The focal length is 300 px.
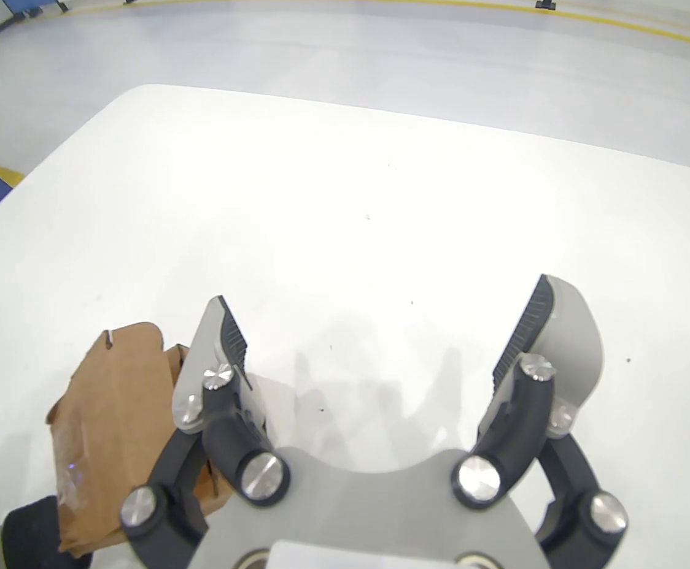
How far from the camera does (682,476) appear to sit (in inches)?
6.40

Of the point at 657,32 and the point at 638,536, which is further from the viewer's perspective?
the point at 657,32

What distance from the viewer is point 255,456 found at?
6.3 cm

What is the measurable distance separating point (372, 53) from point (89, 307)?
2.180m

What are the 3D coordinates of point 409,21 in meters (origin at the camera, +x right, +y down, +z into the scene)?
(0.463, -1.880, 1.971)

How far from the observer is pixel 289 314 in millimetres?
262

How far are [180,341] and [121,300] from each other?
0.291ft

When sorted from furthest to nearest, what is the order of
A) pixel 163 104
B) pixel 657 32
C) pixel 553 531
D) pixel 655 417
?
pixel 657 32, pixel 163 104, pixel 655 417, pixel 553 531

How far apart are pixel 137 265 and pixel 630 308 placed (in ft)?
1.505

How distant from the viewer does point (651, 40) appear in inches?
60.63

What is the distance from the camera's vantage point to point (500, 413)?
7.2 centimetres

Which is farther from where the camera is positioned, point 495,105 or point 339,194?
point 495,105

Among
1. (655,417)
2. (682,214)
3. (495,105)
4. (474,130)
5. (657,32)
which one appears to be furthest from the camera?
(657,32)

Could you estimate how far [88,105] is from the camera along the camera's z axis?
6.668ft

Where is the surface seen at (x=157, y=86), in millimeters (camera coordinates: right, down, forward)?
(-325, -346, 507)

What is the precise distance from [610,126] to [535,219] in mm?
1562

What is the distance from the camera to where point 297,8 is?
7.737 ft

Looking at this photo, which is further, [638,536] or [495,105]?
[495,105]

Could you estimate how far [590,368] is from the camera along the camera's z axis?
0.076 m

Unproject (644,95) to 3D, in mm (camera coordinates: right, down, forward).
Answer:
(1538, -977, 1296)

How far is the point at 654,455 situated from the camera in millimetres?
172

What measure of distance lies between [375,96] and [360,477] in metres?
1.861

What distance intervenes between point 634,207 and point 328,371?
0.334 metres
